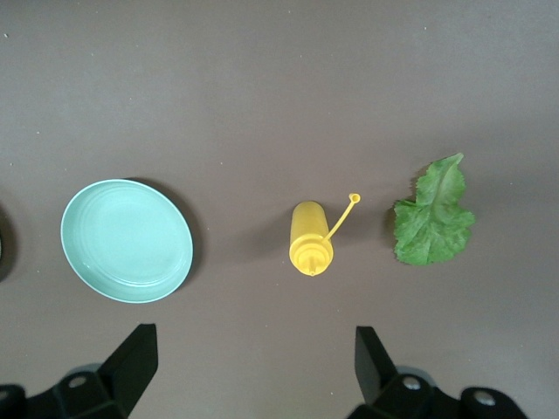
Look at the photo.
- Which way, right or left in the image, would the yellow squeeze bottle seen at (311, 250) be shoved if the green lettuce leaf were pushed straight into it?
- left
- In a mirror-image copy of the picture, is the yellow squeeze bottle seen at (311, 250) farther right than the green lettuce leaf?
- yes
